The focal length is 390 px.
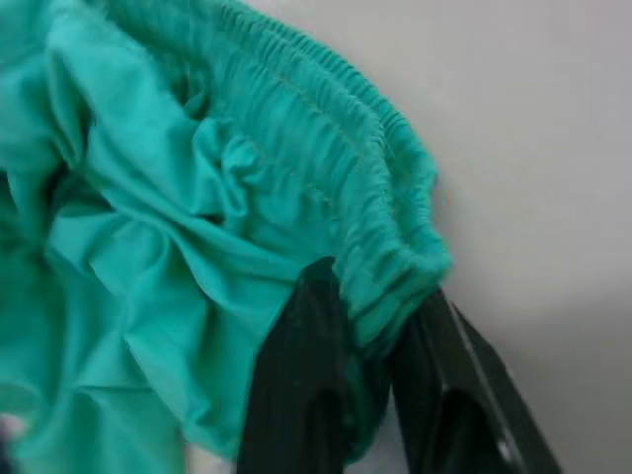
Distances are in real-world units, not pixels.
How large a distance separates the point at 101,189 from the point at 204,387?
68mm

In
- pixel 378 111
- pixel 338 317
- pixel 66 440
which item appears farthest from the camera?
pixel 66 440

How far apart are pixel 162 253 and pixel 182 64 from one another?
0.055m

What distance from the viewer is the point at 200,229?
102 millimetres

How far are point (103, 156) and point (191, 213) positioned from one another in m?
0.034

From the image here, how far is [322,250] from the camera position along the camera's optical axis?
0.096 m

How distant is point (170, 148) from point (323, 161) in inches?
1.68

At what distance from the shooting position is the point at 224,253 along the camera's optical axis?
103 mm

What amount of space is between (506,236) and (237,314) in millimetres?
70

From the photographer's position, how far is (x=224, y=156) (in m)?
0.103

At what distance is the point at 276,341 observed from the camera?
0.198ft

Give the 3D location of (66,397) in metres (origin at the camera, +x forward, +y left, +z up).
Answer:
(0.128, 0.084, -0.054)

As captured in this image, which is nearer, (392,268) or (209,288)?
(392,268)

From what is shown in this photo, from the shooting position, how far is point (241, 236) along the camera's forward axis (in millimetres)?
103

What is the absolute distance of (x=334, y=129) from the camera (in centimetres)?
9.1

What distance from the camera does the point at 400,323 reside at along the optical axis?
2.52 inches

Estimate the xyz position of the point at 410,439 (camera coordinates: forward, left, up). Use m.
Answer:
(0.064, -0.016, -0.034)

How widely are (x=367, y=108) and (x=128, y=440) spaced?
12.2cm

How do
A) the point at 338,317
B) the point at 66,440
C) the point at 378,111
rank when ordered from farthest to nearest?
the point at 66,440 → the point at 378,111 → the point at 338,317

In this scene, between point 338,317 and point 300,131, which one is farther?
point 300,131

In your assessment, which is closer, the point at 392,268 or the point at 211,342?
the point at 392,268

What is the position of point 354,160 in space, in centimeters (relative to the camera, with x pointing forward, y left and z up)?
(8.7, -0.8, 1.7)

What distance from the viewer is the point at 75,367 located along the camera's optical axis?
126 mm
